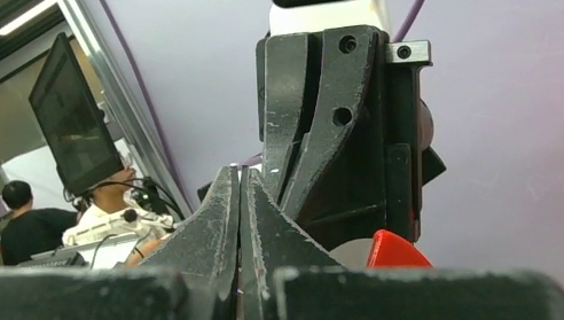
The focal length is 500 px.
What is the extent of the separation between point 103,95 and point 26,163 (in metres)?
4.111

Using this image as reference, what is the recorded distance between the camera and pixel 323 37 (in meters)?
0.210

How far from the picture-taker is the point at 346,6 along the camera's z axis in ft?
0.759

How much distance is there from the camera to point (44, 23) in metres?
4.392

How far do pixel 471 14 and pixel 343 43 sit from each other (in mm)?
584

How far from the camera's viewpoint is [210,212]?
0.352 ft

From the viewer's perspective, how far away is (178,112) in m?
0.804

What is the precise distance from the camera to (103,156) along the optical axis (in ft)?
2.214

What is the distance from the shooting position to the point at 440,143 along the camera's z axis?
2.512 feet

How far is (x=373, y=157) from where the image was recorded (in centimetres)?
21.4

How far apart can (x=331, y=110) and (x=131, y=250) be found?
0.505 metres

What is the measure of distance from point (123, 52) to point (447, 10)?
509mm

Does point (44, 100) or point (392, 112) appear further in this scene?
point (44, 100)

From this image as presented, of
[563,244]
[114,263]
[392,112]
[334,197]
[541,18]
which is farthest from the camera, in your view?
[563,244]

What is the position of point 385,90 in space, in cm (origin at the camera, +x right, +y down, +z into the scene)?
(4.6, -3.2, 22.5)

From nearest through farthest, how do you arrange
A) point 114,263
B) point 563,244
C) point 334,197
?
point 334,197 < point 114,263 < point 563,244

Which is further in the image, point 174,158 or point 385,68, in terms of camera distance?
point 174,158

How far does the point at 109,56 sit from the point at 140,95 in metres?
0.081

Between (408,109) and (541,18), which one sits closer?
(408,109)

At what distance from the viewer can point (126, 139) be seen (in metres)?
0.802

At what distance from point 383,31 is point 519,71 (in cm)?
59.0

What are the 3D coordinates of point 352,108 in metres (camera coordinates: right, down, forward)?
(0.027, -0.021, 0.196)

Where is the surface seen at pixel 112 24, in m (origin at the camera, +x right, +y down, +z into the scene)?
(-0.279, -0.224, 0.783)
